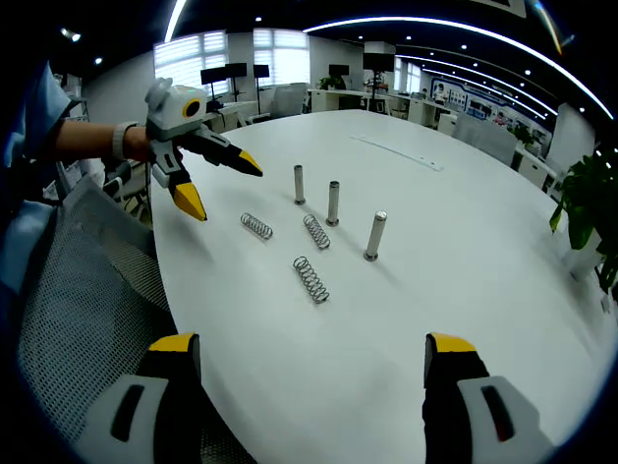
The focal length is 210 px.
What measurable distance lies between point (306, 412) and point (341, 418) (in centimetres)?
2.8

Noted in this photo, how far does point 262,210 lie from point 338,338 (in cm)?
21.2

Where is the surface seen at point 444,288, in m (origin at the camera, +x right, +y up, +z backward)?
(0.152, -0.062, -0.191)

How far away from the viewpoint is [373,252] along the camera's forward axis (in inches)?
8.70

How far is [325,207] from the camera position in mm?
305

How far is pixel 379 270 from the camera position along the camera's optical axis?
0.215m

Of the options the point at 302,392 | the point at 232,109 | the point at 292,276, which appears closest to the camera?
the point at 302,392

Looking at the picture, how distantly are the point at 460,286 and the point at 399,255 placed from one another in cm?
8.7

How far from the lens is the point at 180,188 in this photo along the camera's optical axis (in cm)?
18.0

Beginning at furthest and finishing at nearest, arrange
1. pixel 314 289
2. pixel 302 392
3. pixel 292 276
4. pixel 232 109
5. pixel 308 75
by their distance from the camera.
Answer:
pixel 308 75 → pixel 232 109 → pixel 292 276 → pixel 314 289 → pixel 302 392

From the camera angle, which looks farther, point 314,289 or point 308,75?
point 308,75

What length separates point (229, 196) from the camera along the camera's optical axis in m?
0.342

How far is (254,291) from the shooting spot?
200 mm

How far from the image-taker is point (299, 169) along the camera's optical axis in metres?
0.276

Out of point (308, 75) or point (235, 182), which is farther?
point (308, 75)

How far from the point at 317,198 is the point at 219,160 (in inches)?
6.32

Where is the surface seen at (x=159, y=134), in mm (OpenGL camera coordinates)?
(-187, 124, -190)

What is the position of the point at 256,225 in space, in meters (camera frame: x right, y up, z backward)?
(-0.068, 0.009, -0.264)

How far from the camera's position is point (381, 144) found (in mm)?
552

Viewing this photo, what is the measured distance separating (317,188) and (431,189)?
227mm

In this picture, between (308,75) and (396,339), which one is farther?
(308,75)

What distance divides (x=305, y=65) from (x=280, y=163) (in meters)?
5.248

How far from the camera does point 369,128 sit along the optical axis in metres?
0.710
